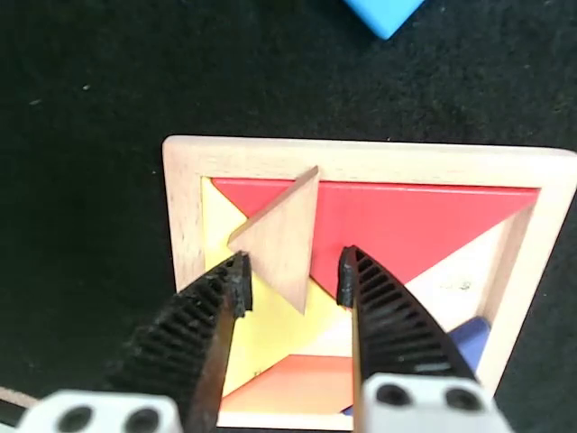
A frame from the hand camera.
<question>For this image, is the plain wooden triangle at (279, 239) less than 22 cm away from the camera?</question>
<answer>yep</answer>
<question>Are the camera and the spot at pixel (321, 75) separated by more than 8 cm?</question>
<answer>yep</answer>
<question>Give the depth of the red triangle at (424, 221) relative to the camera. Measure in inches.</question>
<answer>Around 5.0 in.</answer>
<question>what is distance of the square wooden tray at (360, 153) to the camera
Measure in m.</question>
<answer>0.118 m from the camera.</answer>
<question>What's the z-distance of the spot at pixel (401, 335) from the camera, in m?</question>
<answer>About 0.093 m.</answer>
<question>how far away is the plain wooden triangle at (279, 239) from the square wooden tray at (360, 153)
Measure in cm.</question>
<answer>About 3.5 cm.</answer>
